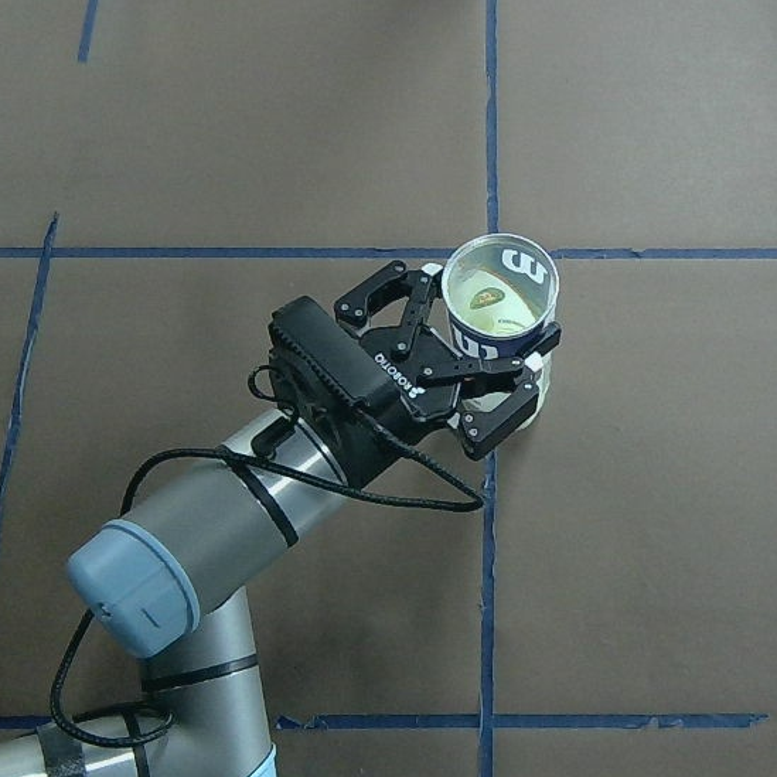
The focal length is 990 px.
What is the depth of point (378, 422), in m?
0.60
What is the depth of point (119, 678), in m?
0.76
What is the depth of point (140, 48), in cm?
96.9
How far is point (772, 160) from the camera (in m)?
0.94
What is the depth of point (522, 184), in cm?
92.5
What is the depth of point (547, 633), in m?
0.78
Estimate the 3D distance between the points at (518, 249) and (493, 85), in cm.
34.4
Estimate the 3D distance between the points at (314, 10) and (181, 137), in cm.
18.8
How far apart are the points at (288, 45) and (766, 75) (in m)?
0.47
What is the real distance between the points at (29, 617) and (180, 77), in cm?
51.8
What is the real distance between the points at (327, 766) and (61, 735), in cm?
21.1
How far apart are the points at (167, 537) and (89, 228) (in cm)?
45.9
